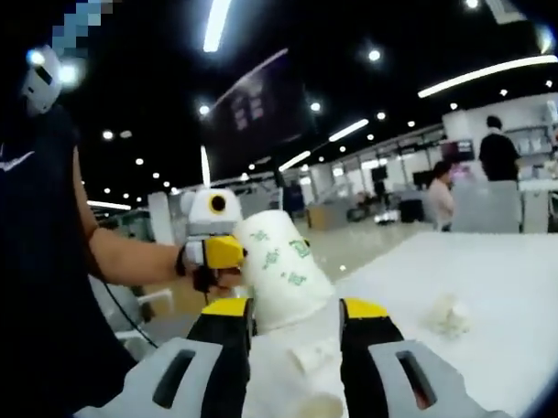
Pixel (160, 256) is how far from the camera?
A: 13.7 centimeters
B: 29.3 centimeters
B: 29.3 centimeters
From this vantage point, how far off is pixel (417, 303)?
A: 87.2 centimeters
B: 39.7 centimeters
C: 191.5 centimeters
B: 39.7 centimeters
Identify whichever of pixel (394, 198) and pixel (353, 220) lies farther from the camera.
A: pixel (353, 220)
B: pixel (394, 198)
A: pixel (353, 220)
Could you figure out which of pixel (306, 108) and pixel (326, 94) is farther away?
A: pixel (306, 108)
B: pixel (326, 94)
B: pixel (326, 94)
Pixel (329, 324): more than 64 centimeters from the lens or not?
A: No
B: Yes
A: No
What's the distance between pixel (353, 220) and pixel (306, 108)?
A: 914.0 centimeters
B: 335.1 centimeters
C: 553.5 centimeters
C: 553.5 centimeters
